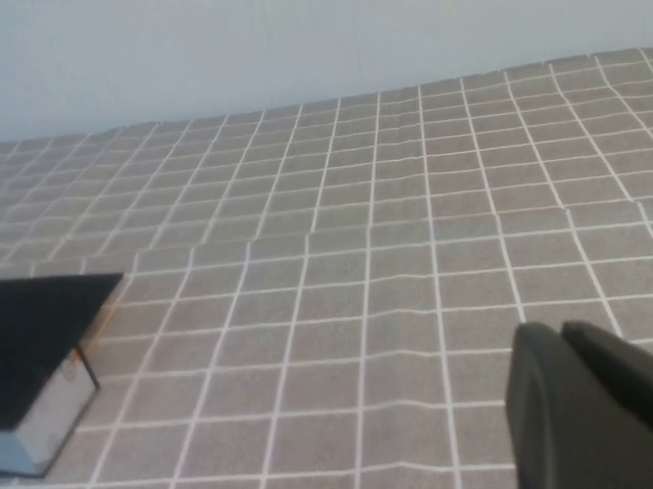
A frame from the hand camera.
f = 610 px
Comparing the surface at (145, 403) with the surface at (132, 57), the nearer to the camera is the surface at (145, 403).
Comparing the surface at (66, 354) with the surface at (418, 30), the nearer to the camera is the surface at (66, 354).
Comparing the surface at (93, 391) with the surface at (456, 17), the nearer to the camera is the surface at (93, 391).
